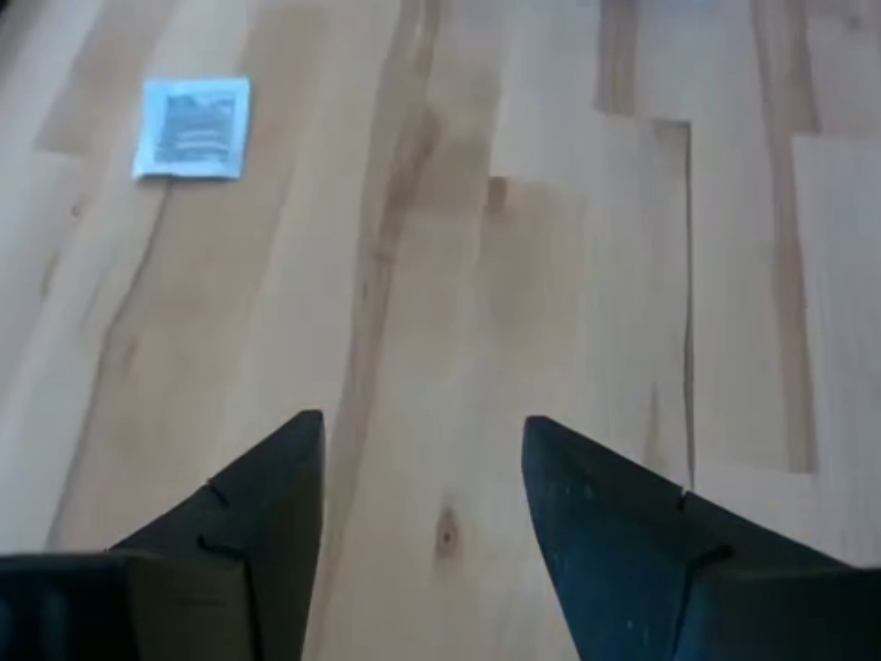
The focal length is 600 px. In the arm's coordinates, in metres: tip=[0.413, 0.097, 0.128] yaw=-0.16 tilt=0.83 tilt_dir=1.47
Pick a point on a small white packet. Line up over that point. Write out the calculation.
Small white packet: at (193, 138)
Where the gripper would land: (426, 538)
Offset right in the image ~ -0.102 m
Offset up in the image ~ 0.179 m
Image right, in the arm's axes = (cos(yaw), sin(yaw)) = (cos(-0.16), sin(-0.16)) = (0.987, -0.159)
Image up, in the arm's axes = (-sin(yaw), cos(yaw)) = (0.159, 0.987)
Move = offset right * image right + offset up * image up = -0.102 * (0.987, -0.159) + 0.179 * (0.159, 0.987) = (-0.072, 0.193) m
New position = tip + move = (0.413, 0.097) + (-0.072, 0.193) = (0.341, 0.290) m
Length of the move = sqrt((-0.072)**2 + 0.193**2) = 0.206 m
Lined up to begin with (within 0.02 m)? 0.206 >= 0.02, so no
